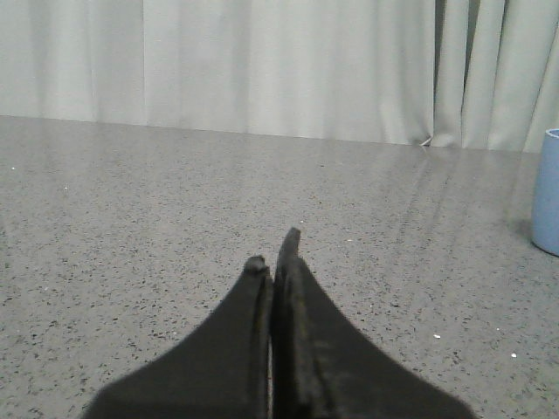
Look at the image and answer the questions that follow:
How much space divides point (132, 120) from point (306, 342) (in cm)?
77.0

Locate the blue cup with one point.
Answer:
[547,192]

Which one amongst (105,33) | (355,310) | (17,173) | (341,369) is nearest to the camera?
(341,369)

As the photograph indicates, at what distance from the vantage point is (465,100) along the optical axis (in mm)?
787

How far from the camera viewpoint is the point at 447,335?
0.889 feet

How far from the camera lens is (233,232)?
0.390 meters

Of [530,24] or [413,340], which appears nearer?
[413,340]

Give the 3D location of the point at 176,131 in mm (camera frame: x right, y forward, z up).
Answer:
(-185, 767, 105)

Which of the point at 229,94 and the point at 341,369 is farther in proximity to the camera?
the point at 229,94

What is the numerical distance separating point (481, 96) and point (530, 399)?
66.5cm

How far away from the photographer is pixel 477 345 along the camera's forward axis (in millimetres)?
264

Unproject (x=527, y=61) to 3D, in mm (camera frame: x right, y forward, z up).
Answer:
(434, 759, 226)

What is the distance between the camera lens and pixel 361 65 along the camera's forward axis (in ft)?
2.472

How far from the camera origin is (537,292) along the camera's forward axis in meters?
0.329

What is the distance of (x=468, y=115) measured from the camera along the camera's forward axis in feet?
2.606

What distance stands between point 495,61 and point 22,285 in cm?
79.0

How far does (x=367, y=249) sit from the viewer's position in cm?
37.7

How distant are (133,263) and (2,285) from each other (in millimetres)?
83
